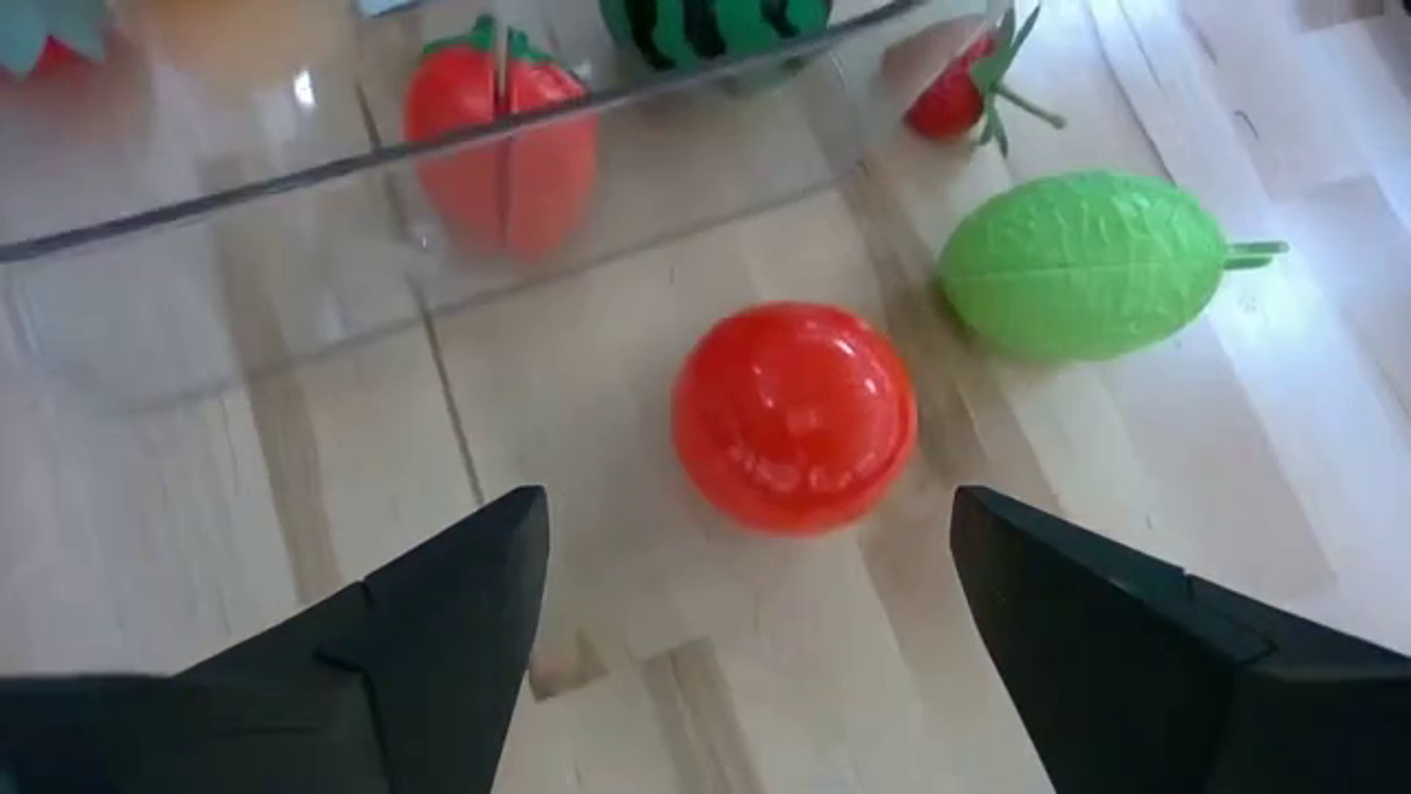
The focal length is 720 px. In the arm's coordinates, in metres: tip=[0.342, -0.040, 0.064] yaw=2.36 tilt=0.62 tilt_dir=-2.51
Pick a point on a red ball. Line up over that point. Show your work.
Red ball: pixel (796, 420)
Spot straight below the gripper: (713, 540)
Gap right in the image ≈ 0.012 m
Gap up in the image ≈ 0.022 m
Image right, in the arm's axes = (cos(yaw), sin(yaw)) = (cos(2.36), sin(2.36)) = (-0.710, 0.704)
Image up, in the arm's axes = (-sin(yaw), cos(yaw)) = (-0.704, -0.710)
Move = gap right × image right + gap up × image up = 0.012 × (-0.710, 0.704) + 0.022 × (-0.704, -0.710) = (-0.024, -0.007) m
Target = tip + move = (0.342, -0.040) + (-0.024, -0.007) = (0.318, -0.047) m
Length of the move = √((-0.024)² + (-0.007)²) = 0.025 m
Already lined up (within 0.02 m)? 0.025 ≥ 0.02, so no
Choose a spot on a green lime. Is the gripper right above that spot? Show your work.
Green lime: pixel (1085, 263)
Spot straight below the gripper: (713, 540)
Gap right in the image ≈ 0.082 m
Gap up in the image ≈ 0.060 m
Image right, in the arm's axes = (cos(yaw), sin(yaw)) = (cos(2.36), sin(2.36)) = (-0.710, 0.704)
Image up, in the arm's axes = (-sin(yaw), cos(yaw)) = (-0.704, -0.710)
Move = gap right × image right + gap up × image up = 0.082 × (-0.710, 0.704) + 0.060 × (-0.704, -0.710) = (-0.100, 0.015) m
Target = tip + move = (0.342, -0.040) + (-0.100, 0.015) = (0.242, -0.025) m
Length of the move = √((-0.100)² + 0.015²) = 0.101 m
Lined up (within 0.02 m)? 0.101 ≥ 0.02, so no
